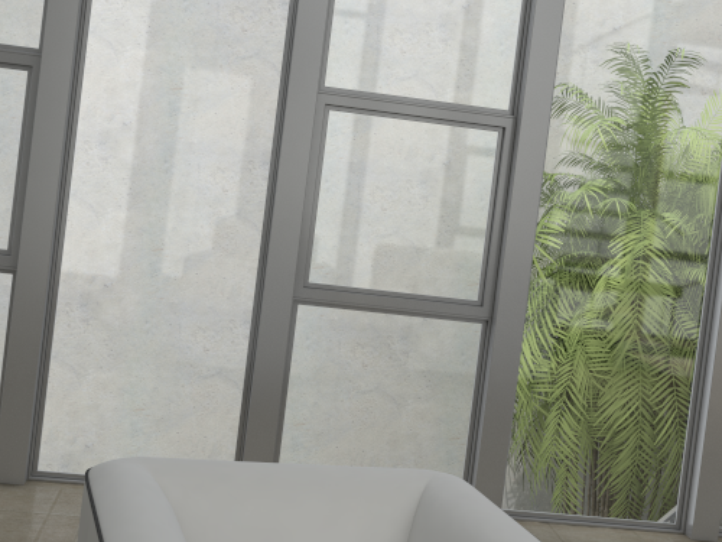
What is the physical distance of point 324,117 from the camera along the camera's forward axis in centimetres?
499

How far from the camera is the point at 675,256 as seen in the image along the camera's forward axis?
519 cm

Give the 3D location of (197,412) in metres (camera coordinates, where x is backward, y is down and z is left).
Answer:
(-5.06, 0.55, 0.64)

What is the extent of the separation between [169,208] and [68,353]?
0.67m

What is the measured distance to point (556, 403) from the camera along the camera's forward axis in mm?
5201

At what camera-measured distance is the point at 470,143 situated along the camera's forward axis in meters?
5.06

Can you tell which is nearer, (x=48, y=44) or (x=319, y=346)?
(x=48, y=44)

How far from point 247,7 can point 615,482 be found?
2.42m

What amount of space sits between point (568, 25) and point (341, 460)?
1955 millimetres

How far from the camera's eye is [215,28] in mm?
4924

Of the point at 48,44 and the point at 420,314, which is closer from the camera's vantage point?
the point at 48,44

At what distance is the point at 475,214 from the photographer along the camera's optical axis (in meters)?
5.09

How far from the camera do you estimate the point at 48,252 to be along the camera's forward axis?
15.9 ft

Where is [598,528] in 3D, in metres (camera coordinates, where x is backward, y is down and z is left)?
(-5.21, 1.04, -0.96)

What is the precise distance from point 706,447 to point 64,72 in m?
2.91

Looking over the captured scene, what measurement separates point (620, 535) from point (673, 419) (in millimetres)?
521

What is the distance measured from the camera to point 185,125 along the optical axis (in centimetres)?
495

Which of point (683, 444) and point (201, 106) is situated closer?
point (201, 106)

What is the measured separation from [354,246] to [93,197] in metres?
1.02

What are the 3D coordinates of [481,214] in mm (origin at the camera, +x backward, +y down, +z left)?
(-5093, -225, -482)

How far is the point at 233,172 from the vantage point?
16.4 feet
